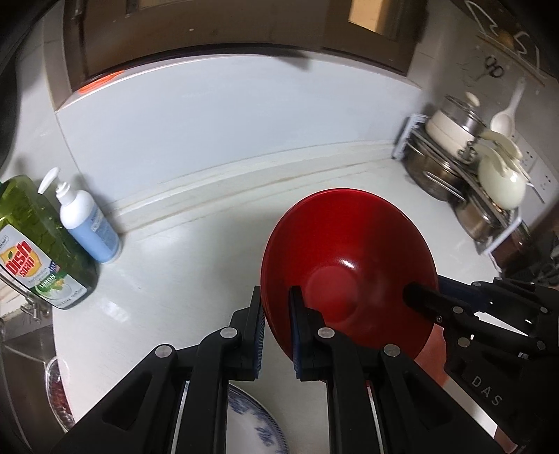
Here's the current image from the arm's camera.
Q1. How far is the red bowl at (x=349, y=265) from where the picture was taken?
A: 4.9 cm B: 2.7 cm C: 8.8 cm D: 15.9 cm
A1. D: 15.9 cm

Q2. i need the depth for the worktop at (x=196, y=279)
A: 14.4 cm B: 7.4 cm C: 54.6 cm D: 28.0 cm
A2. D: 28.0 cm

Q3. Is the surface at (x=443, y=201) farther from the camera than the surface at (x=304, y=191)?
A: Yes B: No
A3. A: Yes

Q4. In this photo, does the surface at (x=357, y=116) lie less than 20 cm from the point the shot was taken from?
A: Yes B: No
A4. B: No

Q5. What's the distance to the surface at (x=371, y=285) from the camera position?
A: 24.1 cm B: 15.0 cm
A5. B: 15.0 cm

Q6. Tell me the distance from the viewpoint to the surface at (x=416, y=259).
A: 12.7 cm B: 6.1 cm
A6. A: 12.7 cm

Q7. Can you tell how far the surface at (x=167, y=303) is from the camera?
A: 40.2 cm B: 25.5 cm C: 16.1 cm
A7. B: 25.5 cm

